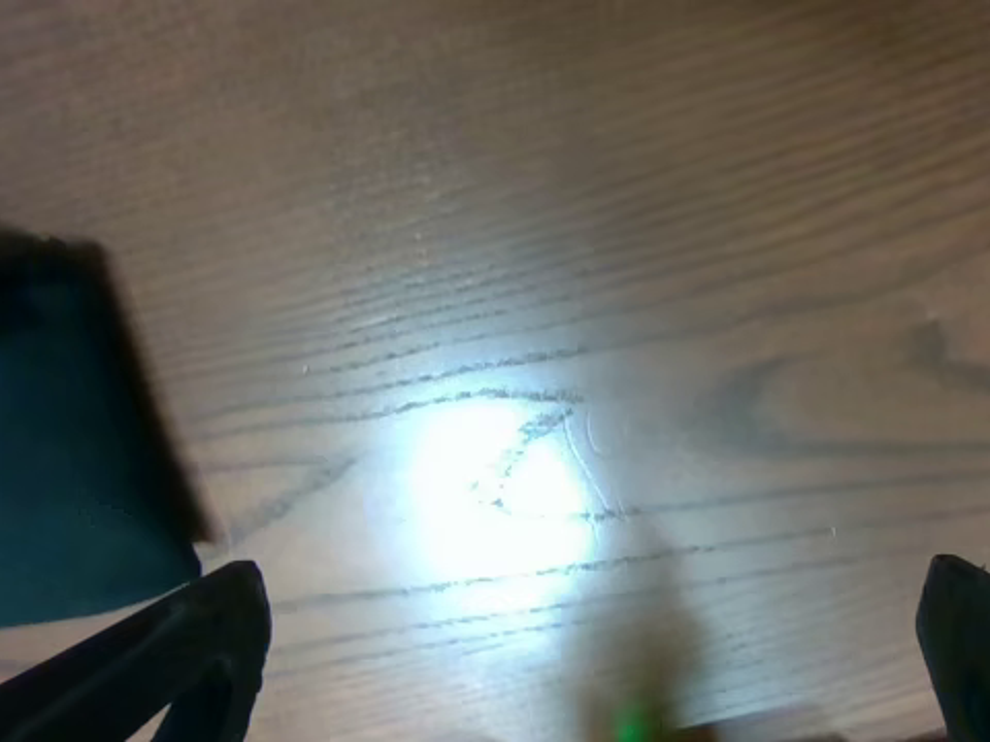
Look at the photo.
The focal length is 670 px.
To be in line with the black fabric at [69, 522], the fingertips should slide 196 millimetres left.
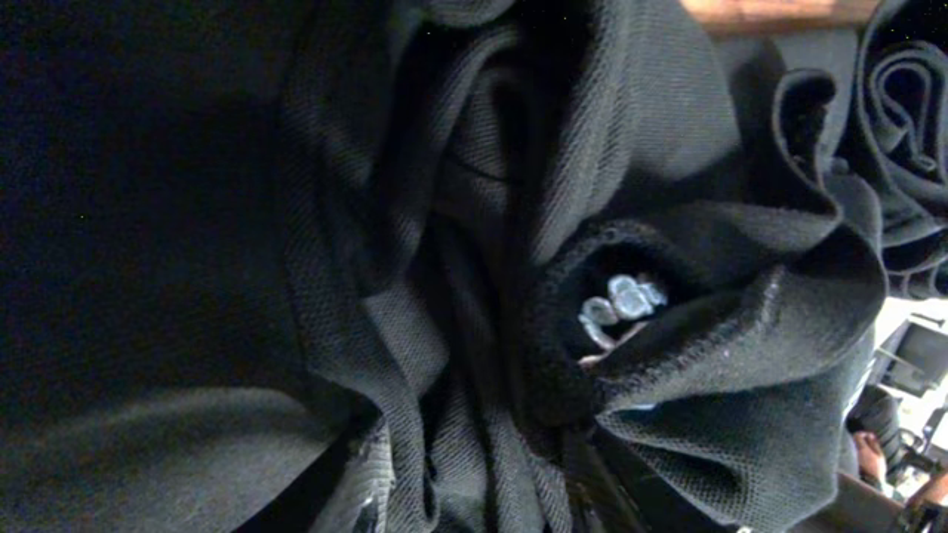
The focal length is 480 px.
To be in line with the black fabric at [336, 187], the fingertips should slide 24 millimetres left.
